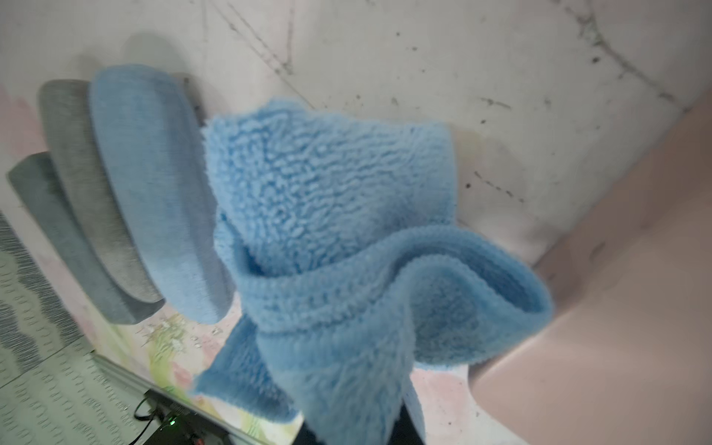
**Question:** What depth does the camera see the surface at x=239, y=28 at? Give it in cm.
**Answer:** 12.0 centimetres.

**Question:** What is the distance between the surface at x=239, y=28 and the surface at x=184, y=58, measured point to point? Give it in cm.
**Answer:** 4.4 centimetres.

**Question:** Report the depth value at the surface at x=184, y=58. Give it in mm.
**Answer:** 140 millimetres.

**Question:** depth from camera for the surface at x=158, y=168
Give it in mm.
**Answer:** 130 millimetres.

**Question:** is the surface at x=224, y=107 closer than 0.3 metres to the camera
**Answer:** Yes.

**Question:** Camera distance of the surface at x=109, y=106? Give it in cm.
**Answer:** 12.7 centimetres.

